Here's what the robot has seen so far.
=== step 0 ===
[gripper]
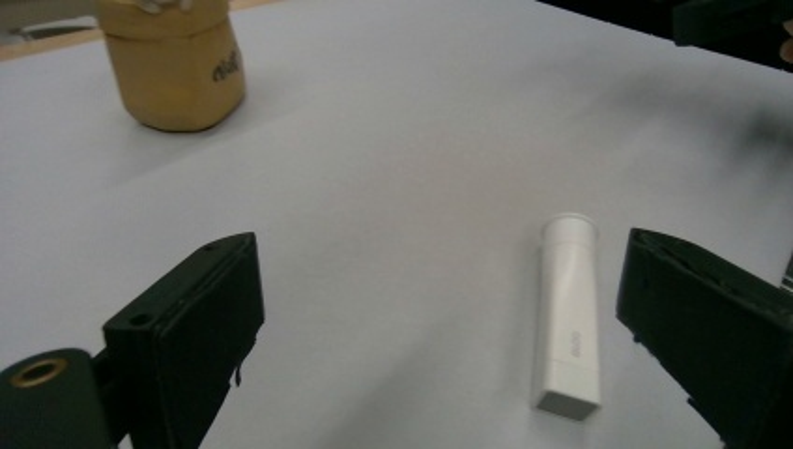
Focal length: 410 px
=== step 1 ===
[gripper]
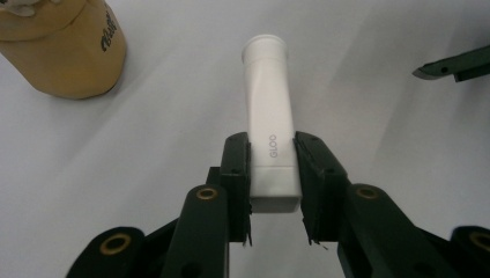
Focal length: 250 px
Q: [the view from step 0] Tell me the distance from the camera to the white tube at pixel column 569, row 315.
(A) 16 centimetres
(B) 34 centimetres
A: (A)
